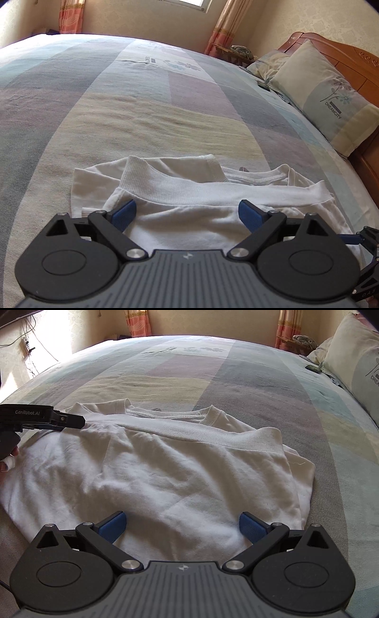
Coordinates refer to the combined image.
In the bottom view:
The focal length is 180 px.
Q: For this image, determine the depth of the striped bedspread at 237,381. Measure in inches. Just the number.
A: 13.5
Q: For this image, determine the depth of the surface at 320,396. Measure in inches. Just the number.
A: 13.1
Q: For this image, determine the depth of the white sweatshirt at 165,461. Measure in inches. Just the number.
A: 7.3
Q: For this image, determine the depth of the surface at 218,587. Measure in inches. Just the number.
A: 1.8
Q: For this image, determine the depth of the surface at 196,444. Measure in inches. Just the number.
A: 7.4
Q: For this image, determine the depth of the ribbed collar at 165,414. Measure in inches. Just the number.
A: 10.3
Q: Between the white sweatshirt at 165,461 and the ribbed collar at 165,414, what's the distance? Measure in inches. Just the number.
A: 4.3
Q: Out of the surface at 130,372 and the surface at 275,357, which one is the farther away?
A: surface at 275,357
